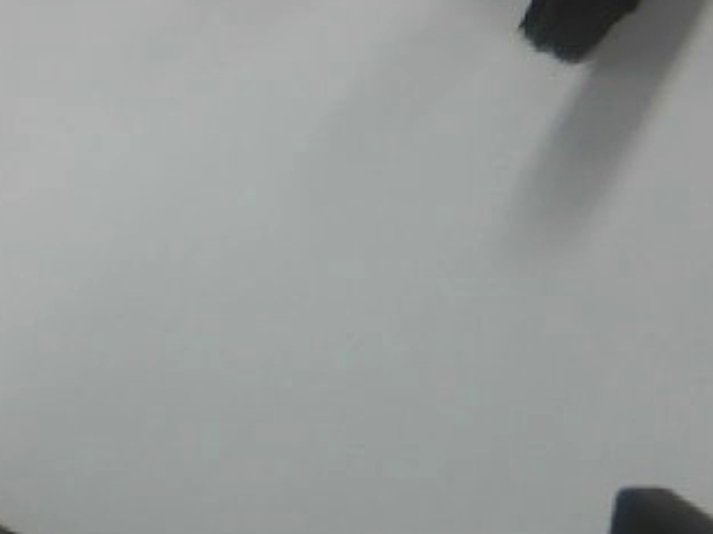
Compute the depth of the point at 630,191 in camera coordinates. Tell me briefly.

The camera is 0.46 m from the point at 630,191.

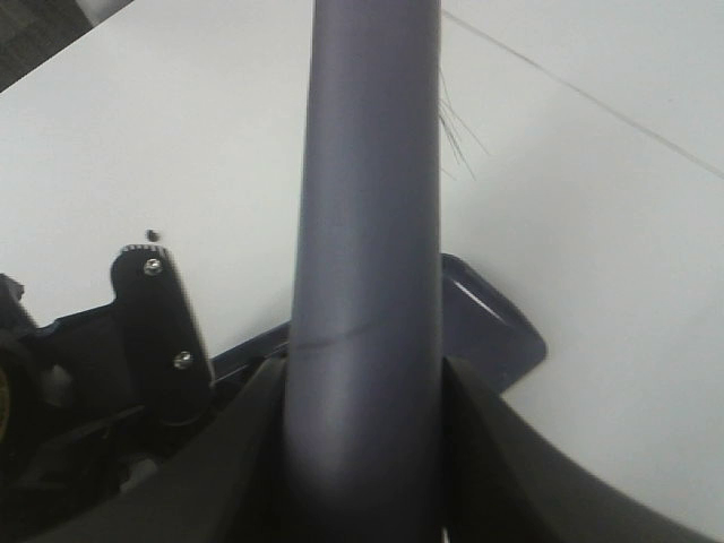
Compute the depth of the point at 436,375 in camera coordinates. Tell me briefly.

The camera is 0.10 m from the point at 436,375.

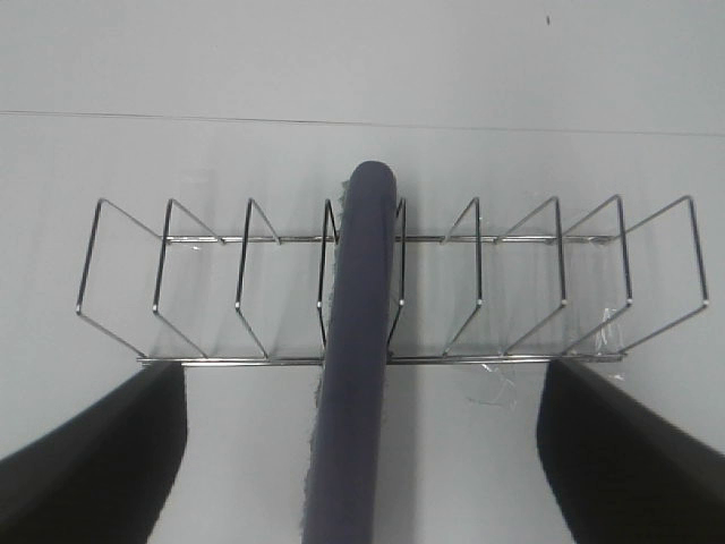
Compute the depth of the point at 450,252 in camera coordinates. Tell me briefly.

The camera is 0.38 m from the point at 450,252.

